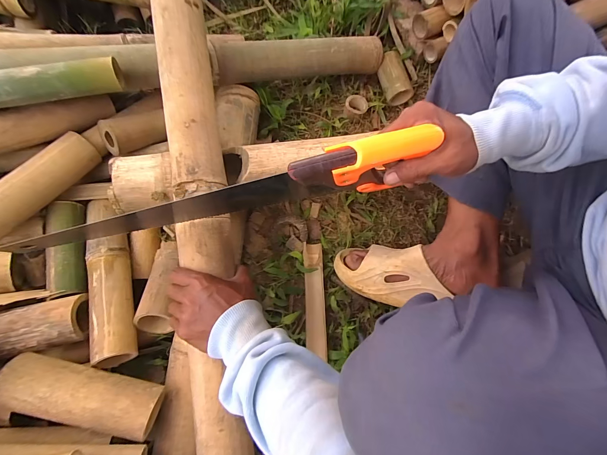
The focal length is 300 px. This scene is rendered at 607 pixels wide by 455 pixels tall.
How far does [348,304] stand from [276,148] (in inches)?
11.96

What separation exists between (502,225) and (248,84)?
0.570 metres

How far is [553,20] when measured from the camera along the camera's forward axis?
36.7 cm

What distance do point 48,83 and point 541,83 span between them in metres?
0.617

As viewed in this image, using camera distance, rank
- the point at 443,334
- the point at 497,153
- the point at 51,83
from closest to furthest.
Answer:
the point at 443,334
the point at 497,153
the point at 51,83

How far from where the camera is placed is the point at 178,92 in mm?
412

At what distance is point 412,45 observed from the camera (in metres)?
0.663

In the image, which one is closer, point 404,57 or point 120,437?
point 120,437

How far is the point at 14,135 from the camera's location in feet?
1.547

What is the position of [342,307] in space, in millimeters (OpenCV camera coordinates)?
(71, 145, 546)

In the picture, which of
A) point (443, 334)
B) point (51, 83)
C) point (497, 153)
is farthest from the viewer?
point (51, 83)

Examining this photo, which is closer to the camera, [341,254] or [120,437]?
[120,437]

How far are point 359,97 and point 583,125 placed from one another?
43.4 cm

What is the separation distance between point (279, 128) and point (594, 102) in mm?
493

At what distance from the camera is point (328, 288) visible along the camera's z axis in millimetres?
552

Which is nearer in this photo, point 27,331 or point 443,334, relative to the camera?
point 443,334

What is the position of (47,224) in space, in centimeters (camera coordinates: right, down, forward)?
(-39.9, -0.4, 46.8)

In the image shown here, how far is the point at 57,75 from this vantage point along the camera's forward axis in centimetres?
43.2

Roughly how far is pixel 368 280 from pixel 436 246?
0.384ft

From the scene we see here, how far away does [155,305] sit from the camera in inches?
17.96

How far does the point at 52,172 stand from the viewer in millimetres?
469

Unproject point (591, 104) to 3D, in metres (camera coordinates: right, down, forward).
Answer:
(0.260, -0.111, 0.270)

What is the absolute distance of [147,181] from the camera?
43.1 cm
